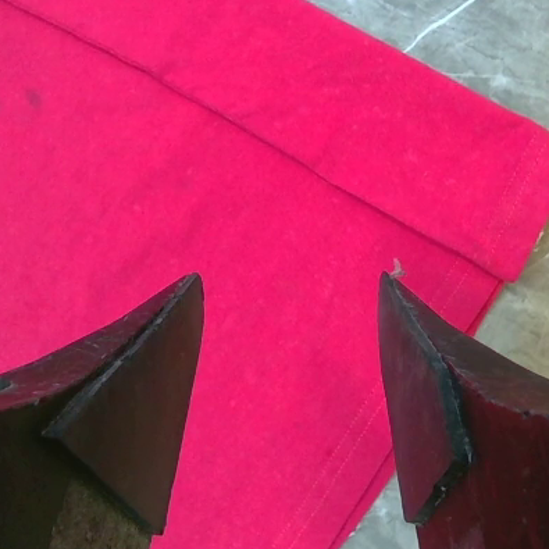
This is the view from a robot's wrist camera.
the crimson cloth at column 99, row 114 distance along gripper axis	5.6 in
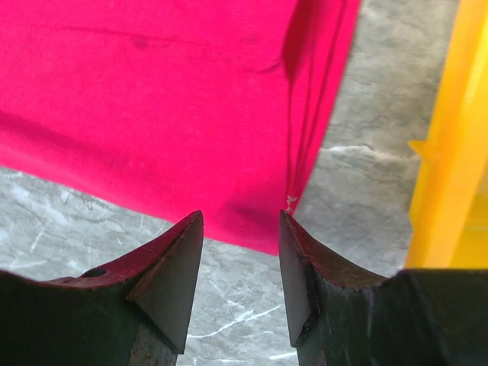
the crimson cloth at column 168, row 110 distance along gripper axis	2.2 in
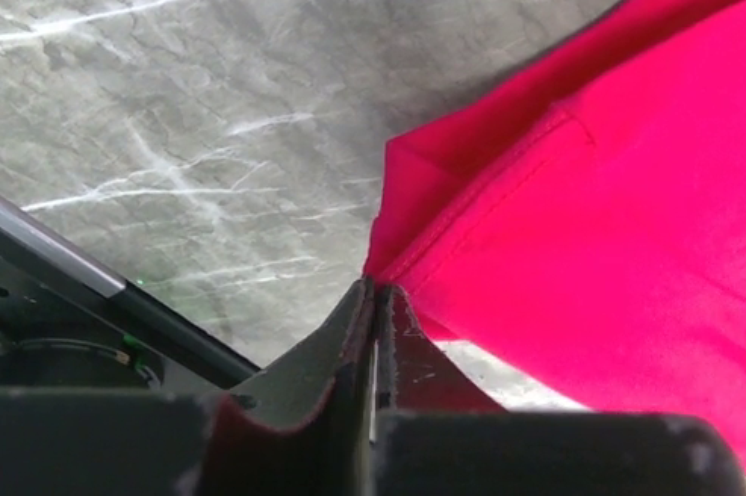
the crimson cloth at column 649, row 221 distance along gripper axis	2.7 in
